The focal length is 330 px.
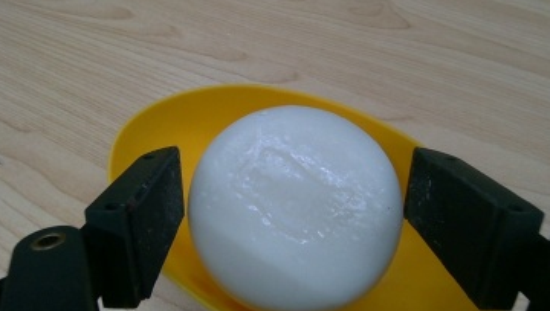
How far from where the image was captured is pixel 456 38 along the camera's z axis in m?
0.20

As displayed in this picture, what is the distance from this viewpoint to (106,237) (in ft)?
0.21

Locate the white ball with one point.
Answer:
(295, 206)

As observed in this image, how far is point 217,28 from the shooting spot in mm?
206

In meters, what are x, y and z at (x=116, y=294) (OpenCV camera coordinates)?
(-0.032, 0.028, 0.065)

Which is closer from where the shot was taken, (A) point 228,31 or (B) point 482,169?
(B) point 482,169

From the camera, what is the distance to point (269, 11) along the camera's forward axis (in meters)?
0.21

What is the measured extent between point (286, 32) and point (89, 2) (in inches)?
5.30

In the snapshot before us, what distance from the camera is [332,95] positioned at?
0.604 feet

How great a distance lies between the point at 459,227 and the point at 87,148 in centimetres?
17.2

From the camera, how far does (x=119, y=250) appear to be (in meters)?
0.06

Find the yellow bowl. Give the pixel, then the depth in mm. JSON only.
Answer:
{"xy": [165, 124], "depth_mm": 124}

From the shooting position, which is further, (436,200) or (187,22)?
(187,22)

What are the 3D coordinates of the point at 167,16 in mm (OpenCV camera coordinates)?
(-69, -90, 211)

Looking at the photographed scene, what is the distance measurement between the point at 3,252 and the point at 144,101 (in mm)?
99

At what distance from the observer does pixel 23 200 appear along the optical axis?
0.532 ft

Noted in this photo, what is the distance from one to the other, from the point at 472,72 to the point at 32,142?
24.7 centimetres

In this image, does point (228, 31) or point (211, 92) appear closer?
point (211, 92)

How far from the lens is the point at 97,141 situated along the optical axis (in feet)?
0.57
